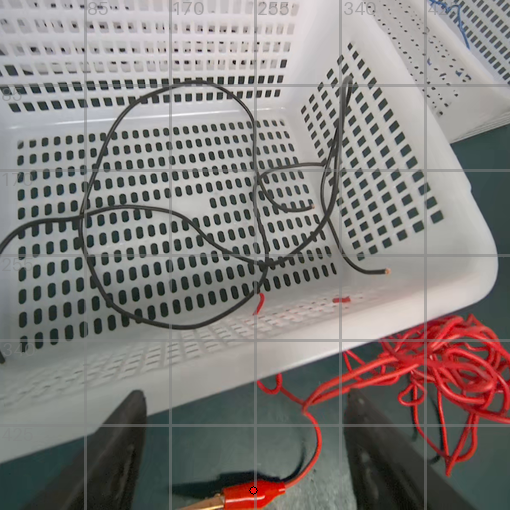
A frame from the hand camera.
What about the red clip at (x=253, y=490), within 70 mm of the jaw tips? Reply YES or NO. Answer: NO.
